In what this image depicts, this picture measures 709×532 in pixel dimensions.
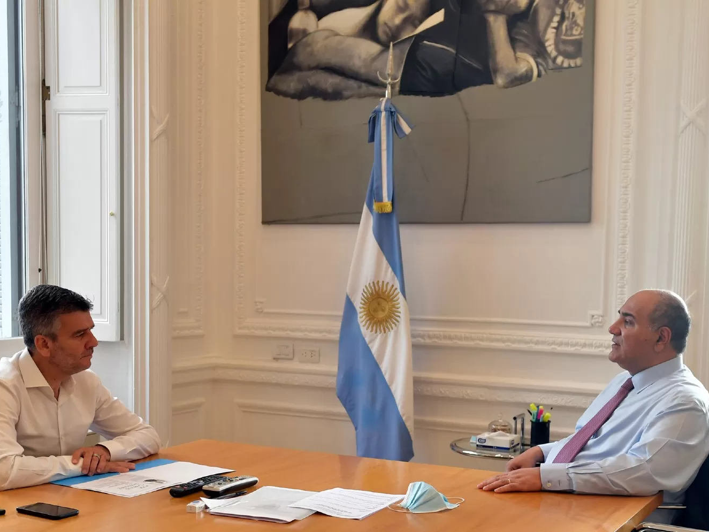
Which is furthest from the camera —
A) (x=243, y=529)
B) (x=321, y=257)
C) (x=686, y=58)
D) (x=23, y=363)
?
(x=321, y=257)

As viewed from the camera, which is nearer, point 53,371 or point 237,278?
point 53,371

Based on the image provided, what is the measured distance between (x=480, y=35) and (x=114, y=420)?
2616 millimetres

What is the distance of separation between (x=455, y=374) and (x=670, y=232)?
1.26 metres

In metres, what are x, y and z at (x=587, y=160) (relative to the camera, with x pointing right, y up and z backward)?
(1.13, 0.51, -4.01)

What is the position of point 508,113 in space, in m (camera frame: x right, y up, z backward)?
(0.77, 0.76, -4.14)

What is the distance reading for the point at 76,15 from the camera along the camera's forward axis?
4288 millimetres

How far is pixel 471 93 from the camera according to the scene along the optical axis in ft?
13.8

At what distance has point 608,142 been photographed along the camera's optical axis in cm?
399

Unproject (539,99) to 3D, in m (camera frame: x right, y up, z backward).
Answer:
(0.92, 0.82, -4.08)

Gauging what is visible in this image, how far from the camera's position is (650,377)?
2711 millimetres

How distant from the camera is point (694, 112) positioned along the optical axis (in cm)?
373

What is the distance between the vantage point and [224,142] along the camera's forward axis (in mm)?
4814

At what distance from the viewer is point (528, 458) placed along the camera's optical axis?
9.35ft

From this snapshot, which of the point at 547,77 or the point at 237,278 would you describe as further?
the point at 237,278

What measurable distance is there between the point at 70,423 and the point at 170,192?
1929 mm

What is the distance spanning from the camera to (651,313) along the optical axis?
2.77 metres

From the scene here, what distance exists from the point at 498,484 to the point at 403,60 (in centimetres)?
261

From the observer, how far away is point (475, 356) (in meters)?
4.24

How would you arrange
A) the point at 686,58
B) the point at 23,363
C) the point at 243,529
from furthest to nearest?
the point at 686,58
the point at 23,363
the point at 243,529

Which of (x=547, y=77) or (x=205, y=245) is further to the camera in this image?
(x=205, y=245)

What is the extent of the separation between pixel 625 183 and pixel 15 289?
3104mm

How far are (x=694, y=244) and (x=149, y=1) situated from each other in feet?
9.66
